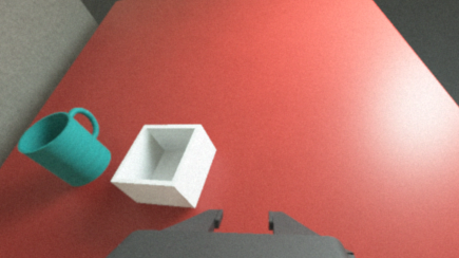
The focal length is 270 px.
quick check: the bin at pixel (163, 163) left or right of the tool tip The bin at pixel (163, 163)? left.
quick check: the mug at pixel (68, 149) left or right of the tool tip The mug at pixel (68, 149)? left.
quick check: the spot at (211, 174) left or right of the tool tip The spot at (211, 174)? left.
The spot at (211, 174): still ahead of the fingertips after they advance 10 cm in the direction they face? yes
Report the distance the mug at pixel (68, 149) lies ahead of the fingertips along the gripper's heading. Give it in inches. Still 9.3 in.
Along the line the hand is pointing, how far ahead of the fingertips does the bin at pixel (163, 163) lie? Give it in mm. I'd say 267 mm.
